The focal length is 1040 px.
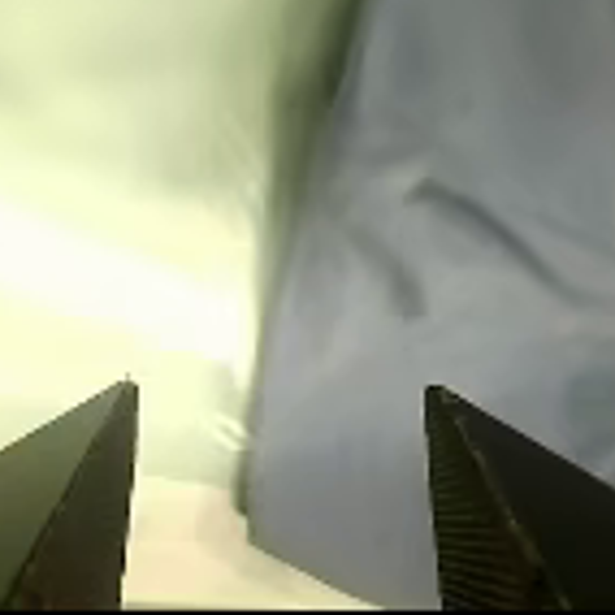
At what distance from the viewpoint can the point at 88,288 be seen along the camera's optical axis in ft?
0.71

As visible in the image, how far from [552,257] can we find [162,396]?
0.359 ft

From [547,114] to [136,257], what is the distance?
3.93 inches

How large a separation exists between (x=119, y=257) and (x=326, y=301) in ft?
0.19

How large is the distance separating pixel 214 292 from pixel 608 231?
113 millimetres

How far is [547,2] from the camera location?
0.21 meters

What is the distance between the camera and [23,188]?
0.19 m

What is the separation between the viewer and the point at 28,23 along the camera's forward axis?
0.17 m

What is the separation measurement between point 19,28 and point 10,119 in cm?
1.8

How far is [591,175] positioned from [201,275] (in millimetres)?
103

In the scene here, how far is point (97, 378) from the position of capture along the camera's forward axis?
235 mm

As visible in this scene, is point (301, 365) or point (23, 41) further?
point (301, 365)

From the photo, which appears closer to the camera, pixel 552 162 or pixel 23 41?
pixel 23 41

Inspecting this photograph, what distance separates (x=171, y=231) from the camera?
0.710 feet

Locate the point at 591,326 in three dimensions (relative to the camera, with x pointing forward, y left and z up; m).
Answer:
(0.311, -0.084, -0.006)

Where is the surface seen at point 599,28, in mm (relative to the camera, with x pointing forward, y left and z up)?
(226, -64, 61)

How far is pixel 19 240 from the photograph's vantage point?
202 millimetres

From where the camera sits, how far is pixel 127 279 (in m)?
0.22

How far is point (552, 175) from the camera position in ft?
0.83

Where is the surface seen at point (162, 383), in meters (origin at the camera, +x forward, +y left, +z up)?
(0.248, 0.034, -0.018)
